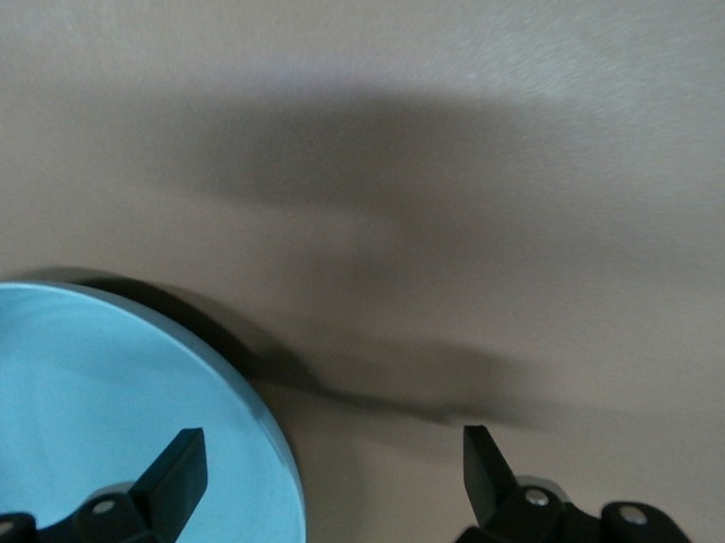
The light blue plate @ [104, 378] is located 112 millimeters from the end effector's fingertips.
